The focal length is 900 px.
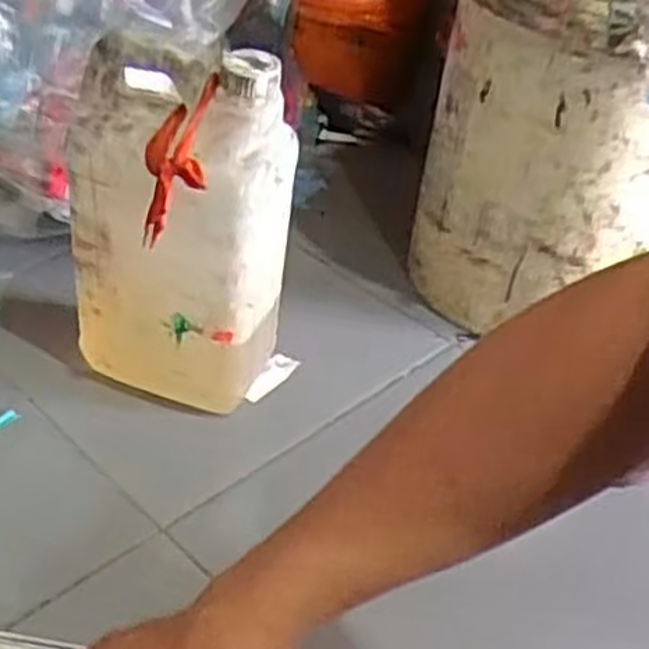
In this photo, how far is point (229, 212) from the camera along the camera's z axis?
2.408 feet

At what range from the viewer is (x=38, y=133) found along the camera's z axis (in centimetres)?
87.6

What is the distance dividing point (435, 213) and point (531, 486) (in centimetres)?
63.1

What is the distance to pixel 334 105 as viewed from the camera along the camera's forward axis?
132.4 centimetres

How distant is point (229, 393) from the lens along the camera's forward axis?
871 millimetres

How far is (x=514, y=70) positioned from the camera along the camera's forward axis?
0.87 m

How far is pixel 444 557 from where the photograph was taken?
0.40 m

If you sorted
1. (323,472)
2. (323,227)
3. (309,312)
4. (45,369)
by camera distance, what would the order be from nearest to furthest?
(323,472) < (45,369) < (309,312) < (323,227)

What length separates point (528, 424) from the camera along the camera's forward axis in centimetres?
38.4

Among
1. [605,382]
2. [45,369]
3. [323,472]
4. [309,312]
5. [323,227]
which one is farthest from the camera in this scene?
[323,227]

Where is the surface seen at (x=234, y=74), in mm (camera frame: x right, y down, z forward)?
(-71, -184, 711)

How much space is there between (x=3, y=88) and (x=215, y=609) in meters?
0.63

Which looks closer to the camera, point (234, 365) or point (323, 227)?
point (234, 365)

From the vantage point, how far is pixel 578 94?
2.788 feet

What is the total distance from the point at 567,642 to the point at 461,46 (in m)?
0.57

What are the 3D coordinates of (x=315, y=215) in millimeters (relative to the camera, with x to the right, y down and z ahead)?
(-17, -140, 1241)

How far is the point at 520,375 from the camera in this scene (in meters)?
0.39

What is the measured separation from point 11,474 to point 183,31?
0.45 m

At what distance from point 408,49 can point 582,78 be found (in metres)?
0.51

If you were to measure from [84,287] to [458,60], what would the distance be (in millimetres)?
413

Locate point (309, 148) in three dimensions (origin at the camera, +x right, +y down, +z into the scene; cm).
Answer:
(-2.7, -24.1, 132.8)

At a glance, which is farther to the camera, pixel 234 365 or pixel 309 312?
pixel 309 312

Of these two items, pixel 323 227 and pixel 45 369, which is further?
pixel 323 227
